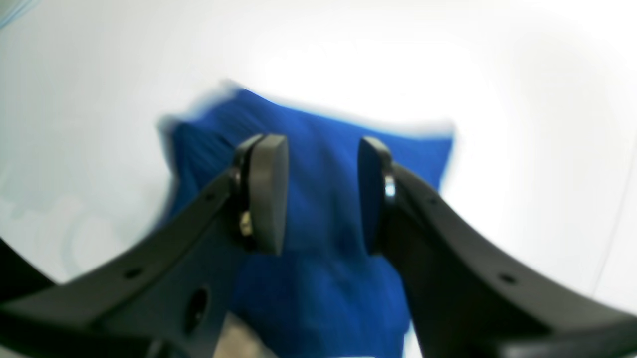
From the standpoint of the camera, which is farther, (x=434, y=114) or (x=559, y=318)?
(x=434, y=114)

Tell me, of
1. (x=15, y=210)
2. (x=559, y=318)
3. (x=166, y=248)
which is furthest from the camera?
(x=15, y=210)

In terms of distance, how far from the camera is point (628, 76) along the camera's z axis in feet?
0.725

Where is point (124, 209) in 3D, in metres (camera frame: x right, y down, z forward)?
(-0.187, 0.029, 0.262)

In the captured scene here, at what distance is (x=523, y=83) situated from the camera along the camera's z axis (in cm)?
23.1

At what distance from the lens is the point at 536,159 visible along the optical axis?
223mm

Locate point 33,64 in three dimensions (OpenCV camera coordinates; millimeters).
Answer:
(-315, -127, 294)

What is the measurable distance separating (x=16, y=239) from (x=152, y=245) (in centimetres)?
34.6

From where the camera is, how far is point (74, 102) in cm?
28.2

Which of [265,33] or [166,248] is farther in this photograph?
[265,33]

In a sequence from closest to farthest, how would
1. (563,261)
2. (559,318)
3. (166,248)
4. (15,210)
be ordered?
(559,318) → (166,248) → (563,261) → (15,210)

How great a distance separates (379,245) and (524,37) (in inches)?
10.12

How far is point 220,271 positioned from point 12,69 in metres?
0.409

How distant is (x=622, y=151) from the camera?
216mm

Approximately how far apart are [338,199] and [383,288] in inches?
3.11

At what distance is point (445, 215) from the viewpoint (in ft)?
0.244

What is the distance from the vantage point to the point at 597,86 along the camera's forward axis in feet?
0.732

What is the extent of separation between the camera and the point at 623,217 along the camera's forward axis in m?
0.211

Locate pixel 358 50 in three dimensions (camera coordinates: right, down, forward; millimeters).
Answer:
(36, -119, 253)

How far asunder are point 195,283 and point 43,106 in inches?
14.10

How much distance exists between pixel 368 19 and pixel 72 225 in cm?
35.0

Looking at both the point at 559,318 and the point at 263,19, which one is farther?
the point at 263,19

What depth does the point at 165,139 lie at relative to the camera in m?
0.265
